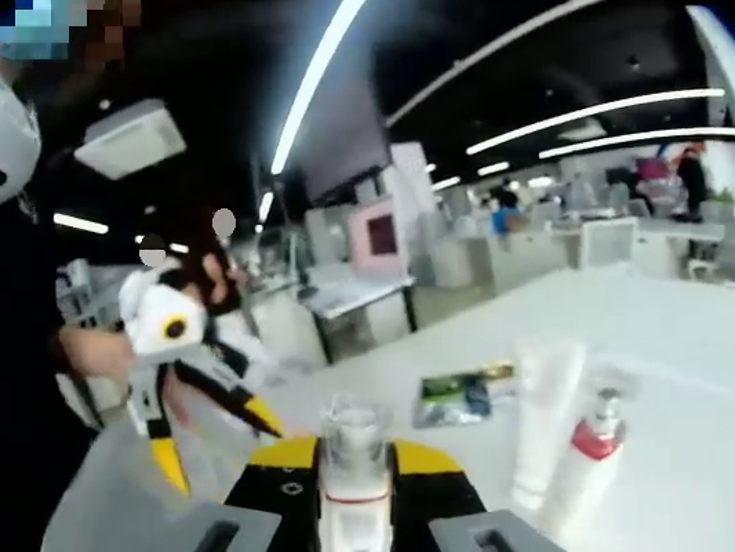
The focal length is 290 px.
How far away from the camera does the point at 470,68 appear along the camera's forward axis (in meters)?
2.558

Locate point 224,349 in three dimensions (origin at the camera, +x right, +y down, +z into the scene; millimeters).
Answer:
(-498, 248, 904)

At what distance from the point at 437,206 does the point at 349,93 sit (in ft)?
12.719

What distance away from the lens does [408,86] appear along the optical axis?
303.7 cm

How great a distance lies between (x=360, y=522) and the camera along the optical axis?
3.61 inches

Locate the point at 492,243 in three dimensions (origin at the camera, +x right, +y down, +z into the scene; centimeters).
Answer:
(132.8, -36.4, 289.9)

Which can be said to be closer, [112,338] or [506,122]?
[112,338]

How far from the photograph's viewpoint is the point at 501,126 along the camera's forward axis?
391.9cm

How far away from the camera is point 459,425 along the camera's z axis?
1.170ft

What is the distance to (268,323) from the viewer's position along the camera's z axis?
6.109 feet

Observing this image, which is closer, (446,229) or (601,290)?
(601,290)

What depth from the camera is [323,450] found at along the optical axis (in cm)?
9.7

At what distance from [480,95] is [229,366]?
4.042 m

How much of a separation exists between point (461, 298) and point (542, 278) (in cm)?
242.0

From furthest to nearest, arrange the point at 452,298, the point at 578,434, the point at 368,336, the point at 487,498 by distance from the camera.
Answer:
1. the point at 452,298
2. the point at 368,336
3. the point at 487,498
4. the point at 578,434

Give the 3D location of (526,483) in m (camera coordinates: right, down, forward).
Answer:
(0.147, 0.182, 0.185)

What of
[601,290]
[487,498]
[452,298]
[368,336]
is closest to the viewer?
[487,498]

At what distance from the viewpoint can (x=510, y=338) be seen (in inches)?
23.02

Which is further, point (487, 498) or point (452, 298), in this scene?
point (452, 298)

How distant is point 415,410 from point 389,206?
0.551 metres

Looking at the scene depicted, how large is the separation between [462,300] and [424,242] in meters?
1.192

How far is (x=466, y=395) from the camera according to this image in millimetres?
420

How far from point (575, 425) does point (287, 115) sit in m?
3.562
